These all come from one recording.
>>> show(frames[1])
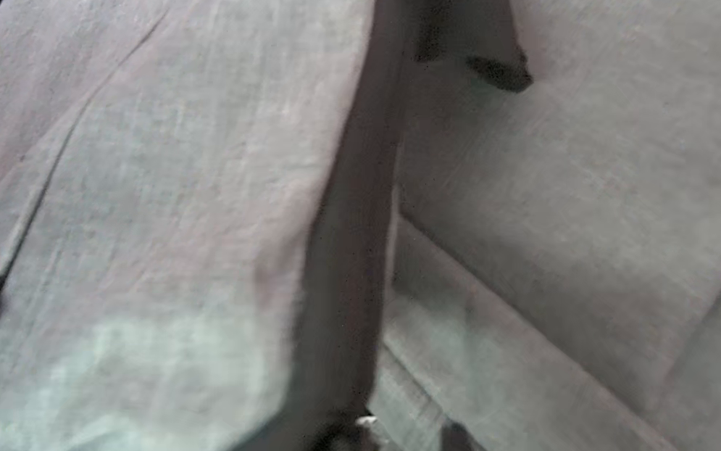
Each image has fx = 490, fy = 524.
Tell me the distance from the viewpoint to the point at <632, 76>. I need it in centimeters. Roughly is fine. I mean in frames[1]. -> 15 centimetres
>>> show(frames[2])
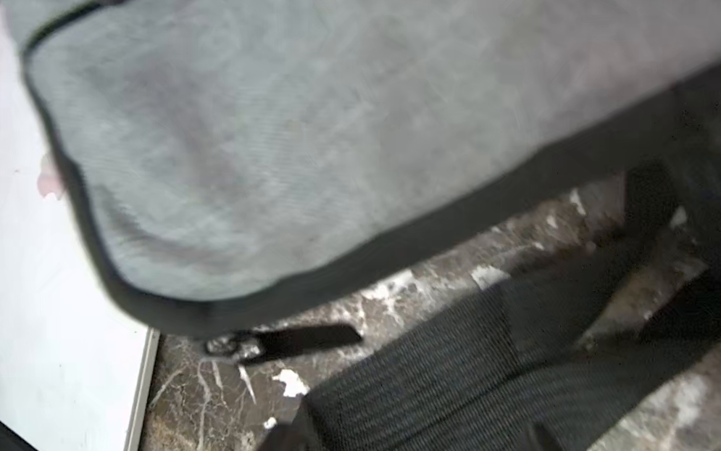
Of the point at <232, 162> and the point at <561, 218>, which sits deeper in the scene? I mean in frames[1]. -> the point at <561, 218>
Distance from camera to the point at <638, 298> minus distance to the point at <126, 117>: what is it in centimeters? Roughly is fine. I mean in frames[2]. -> 7 centimetres
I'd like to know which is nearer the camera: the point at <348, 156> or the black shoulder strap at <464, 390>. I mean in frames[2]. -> the point at <348, 156>
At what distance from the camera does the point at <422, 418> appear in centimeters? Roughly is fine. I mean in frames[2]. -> 20 centimetres
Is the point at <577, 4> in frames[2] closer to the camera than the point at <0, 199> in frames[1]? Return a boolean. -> true
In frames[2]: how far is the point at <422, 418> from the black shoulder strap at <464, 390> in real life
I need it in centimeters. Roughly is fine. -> 2 centimetres
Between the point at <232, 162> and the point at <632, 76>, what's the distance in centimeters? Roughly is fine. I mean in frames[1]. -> 13 centimetres
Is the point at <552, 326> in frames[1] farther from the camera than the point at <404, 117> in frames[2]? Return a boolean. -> true
